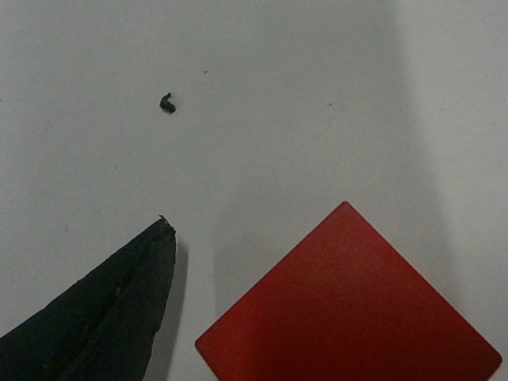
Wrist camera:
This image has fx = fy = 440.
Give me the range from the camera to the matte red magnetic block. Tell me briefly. It's 8.1 centimeters away.
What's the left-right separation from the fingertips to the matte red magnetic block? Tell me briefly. That's 0.4 centimeters left.
